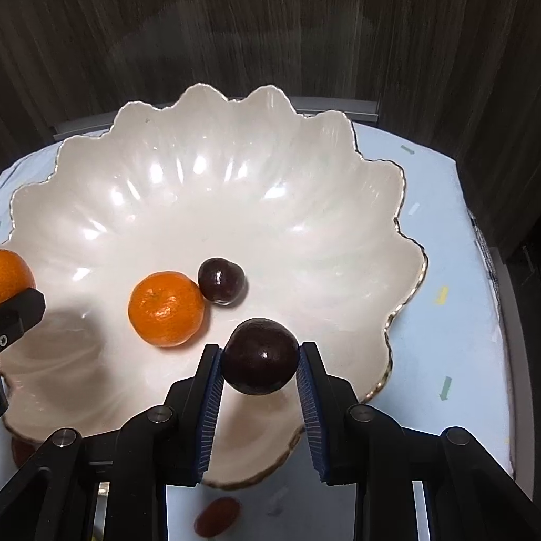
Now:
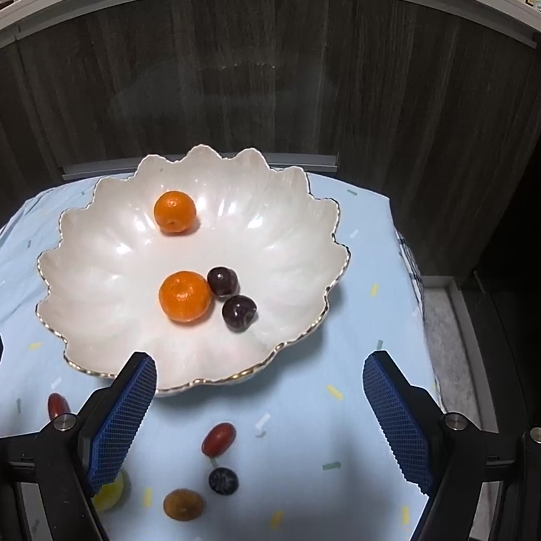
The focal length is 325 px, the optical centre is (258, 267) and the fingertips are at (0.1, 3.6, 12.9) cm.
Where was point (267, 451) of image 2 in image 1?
[283, 532]
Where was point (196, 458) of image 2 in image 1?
[188, 535]
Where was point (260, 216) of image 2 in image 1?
[283, 181]
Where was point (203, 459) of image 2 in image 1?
[196, 539]
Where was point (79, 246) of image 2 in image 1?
[36, 232]
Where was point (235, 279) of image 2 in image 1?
[240, 278]
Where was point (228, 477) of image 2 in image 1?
out of view
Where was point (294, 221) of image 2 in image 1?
[332, 191]
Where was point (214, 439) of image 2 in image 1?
[210, 518]
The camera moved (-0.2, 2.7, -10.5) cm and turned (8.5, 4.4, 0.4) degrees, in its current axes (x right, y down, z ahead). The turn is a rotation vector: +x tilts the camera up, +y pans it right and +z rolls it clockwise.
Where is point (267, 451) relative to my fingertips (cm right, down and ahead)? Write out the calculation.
Match in image 1: (283, 532)
Lens distortion: too large to triangulate
Estimated depth ≈ 21.8 cm
Right of the camera ≈ 0.6 cm
Down from the camera ≈ 13.9 cm
From the fingertips = (right, down, depth) − fingertips = (0.6, 13.9, 21.8) − (0.1, 3.6, 12.9) = (0.5, 10.3, 8.9) cm
Between the fingers? no
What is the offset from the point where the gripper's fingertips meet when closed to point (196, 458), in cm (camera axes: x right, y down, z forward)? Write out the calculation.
Match in image 1: (188, 535)
Lens distortion: too large to triangulate
Estimated depth ≈ 21.6 cm
Right of the camera ≈ -4.8 cm
Down from the camera ≈ 14.7 cm
From the fingertips = (right, down, depth) − fingertips = (-4.8, 14.7, 21.6) − (0.1, 3.6, 12.9) = (-4.9, 11.1, 8.7) cm
Between the fingers? no
